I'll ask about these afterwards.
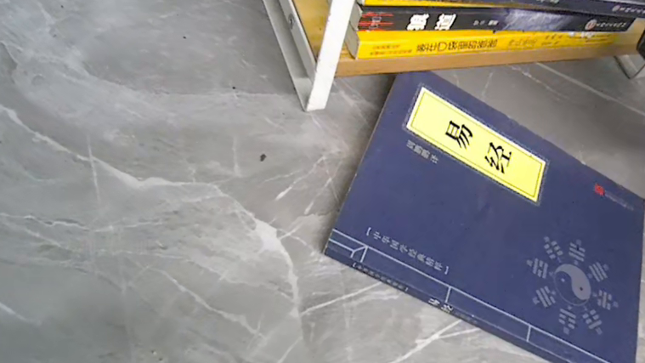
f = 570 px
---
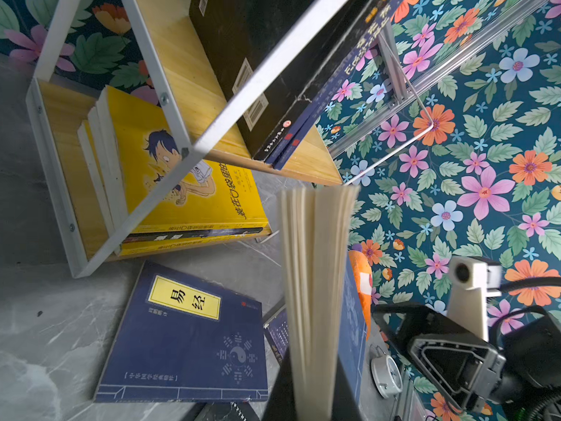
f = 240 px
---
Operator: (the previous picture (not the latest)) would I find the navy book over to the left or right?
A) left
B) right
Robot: B
